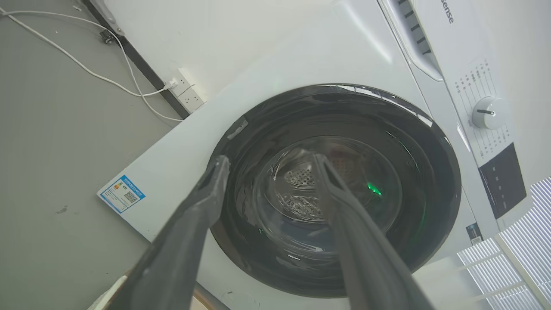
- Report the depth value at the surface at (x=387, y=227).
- The camera is 16.9 inches from the surface at (x=387, y=227).
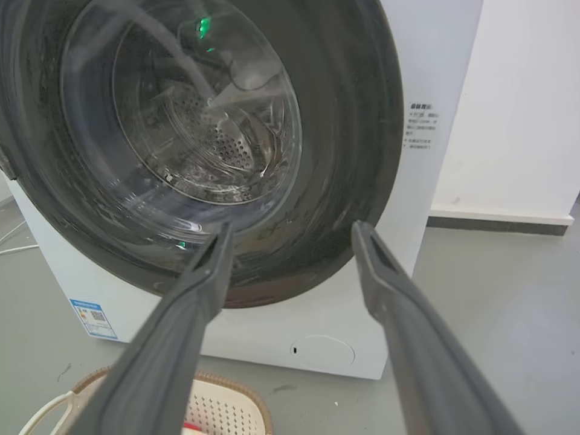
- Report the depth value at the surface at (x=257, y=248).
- The camera is 15.0 inches from the surface at (x=257, y=248).
